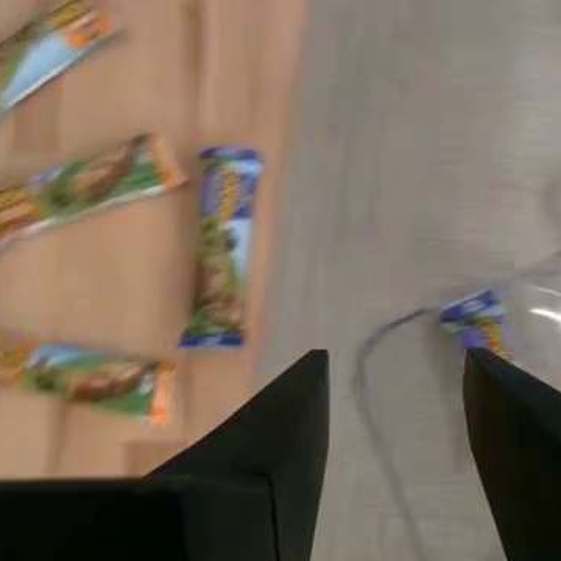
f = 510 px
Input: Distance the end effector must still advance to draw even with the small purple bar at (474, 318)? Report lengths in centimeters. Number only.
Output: 22.0
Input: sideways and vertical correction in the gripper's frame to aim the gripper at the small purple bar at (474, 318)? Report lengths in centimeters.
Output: right by 7.5 / down by 8.9
